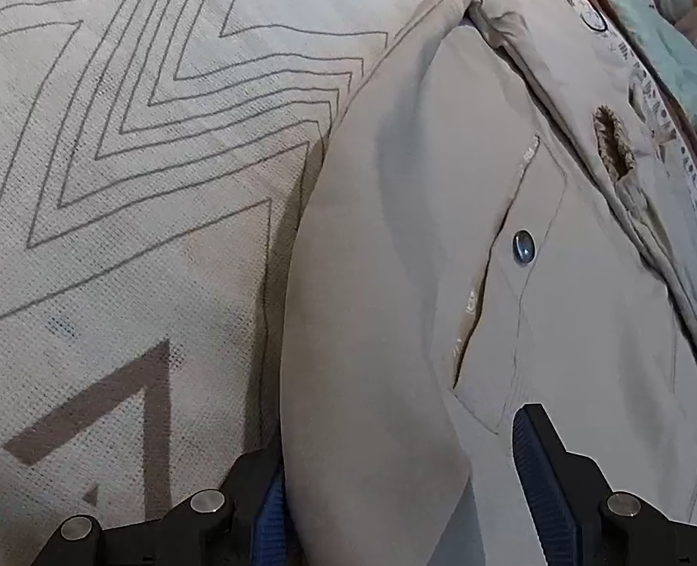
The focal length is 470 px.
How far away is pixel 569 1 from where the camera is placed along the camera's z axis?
50.7 cm

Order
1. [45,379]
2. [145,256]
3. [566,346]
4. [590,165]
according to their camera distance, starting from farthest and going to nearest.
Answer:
[590,165] > [566,346] > [145,256] > [45,379]

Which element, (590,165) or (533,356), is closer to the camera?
(533,356)

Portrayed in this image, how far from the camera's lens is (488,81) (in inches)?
9.15

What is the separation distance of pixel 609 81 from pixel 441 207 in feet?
1.488

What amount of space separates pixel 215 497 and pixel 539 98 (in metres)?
0.305

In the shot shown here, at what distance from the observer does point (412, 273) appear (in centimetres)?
13.6

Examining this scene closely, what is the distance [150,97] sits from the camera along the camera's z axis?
0.108m

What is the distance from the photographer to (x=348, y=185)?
118mm

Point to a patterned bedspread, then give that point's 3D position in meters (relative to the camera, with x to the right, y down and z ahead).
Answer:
(32,109), at (-0.076, -0.041, 0.086)

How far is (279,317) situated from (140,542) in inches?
2.55

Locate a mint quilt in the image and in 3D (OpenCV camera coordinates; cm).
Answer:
[673, 62], at (84.6, -60.9, 91.6)

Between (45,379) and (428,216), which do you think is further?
(428,216)

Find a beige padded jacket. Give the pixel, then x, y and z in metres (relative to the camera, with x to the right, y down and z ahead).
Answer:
(448, 259), at (0.034, -0.008, 0.158)

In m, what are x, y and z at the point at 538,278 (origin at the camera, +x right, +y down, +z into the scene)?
(0.086, -0.002, 0.199)

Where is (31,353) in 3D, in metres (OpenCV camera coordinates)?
(-0.063, 0.013, 0.075)

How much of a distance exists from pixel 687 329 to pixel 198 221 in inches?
17.99

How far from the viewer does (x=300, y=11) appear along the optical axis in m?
0.152

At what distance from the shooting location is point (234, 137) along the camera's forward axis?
122 millimetres

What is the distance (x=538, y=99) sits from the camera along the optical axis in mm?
284
